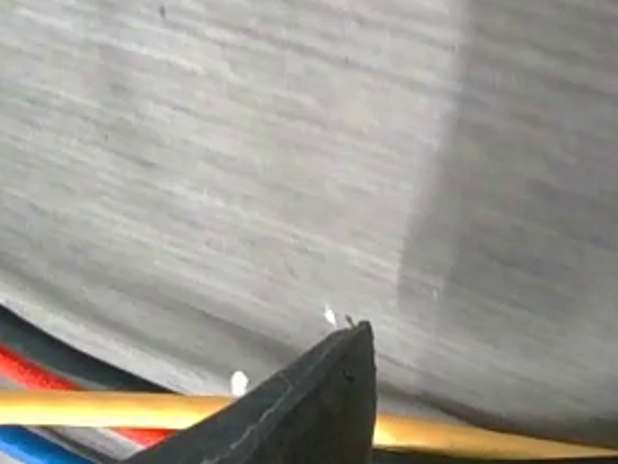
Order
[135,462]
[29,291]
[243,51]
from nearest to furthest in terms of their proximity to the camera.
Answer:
[135,462], [243,51], [29,291]

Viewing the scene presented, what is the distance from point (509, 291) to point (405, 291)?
19 mm

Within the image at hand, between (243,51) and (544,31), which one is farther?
(243,51)

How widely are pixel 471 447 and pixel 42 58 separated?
0.103m

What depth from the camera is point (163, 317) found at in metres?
0.198

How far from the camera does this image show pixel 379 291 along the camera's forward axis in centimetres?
16.8

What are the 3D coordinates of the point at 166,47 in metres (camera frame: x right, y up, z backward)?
(-0.023, 0.031, -0.170)

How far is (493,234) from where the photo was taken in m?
0.152

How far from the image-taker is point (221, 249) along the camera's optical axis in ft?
0.601

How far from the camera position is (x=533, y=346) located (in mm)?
156

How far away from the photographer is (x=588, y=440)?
0.158 metres

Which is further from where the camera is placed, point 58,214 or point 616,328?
point 58,214

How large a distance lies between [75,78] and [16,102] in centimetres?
1.6

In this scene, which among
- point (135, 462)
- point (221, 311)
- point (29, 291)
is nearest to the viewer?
point (135, 462)

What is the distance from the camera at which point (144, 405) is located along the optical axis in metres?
0.198

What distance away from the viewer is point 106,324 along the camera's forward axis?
0.680 ft

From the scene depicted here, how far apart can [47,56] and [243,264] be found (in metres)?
0.050

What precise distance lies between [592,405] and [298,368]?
55 mm

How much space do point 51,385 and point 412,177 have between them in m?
0.101

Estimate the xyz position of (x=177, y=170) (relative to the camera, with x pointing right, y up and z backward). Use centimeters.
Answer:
(-2.2, 1.1, -18.0)

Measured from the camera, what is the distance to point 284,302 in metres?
0.180

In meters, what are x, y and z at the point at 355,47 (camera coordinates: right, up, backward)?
(0.008, 0.029, -0.151)
